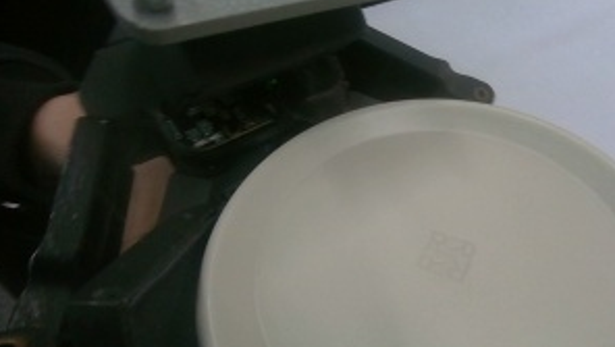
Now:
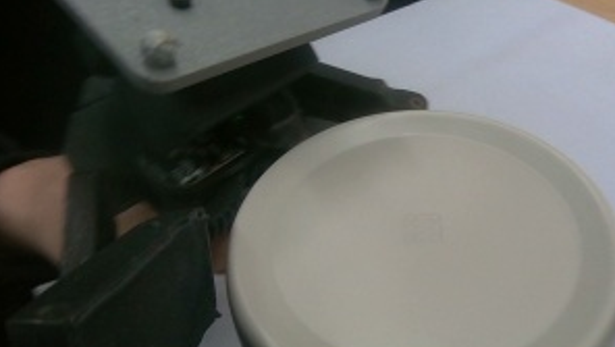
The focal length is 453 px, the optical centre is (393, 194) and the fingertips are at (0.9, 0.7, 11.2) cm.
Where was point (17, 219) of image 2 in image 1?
[60, 149]
